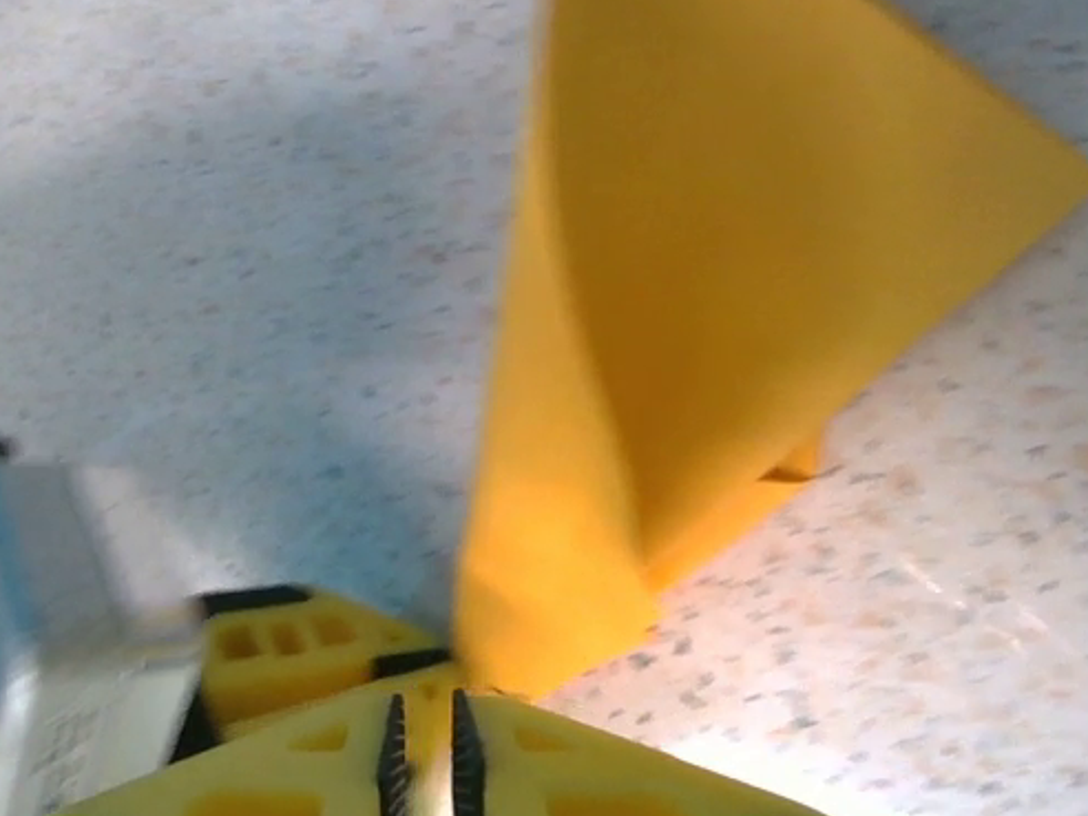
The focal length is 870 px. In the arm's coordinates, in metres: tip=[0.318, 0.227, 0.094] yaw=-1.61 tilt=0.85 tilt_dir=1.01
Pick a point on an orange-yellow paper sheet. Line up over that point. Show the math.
Orange-yellow paper sheet: at (775, 184)
Where the gripper would land: (764, 584)
Offset right in the image ≈ 0.004 m
Offset up in the image ≈ 0.067 m
Image right, in the arm's axes = (cos(yaw), sin(yaw)) = (cos(-1.61), sin(-1.61)) = (-0.039, -0.999)
Image up, in the arm's axes = (-sin(yaw), cos(yaw)) = (0.999, -0.039)
Move = offset right × image right + offset up × image up = 0.004 × (-0.039, -0.999) + 0.067 × (0.999, -0.039) = (0.067, -0.007) m
New position = tip + move = (0.318, 0.227) + (0.067, -0.007) = (0.385, 0.220) m
Length of the move = √(0.067² + (-0.007)²) = 0.067 m
Lined up before the move (within 0.02 m)? 0.067 ≥ 0.02, so no
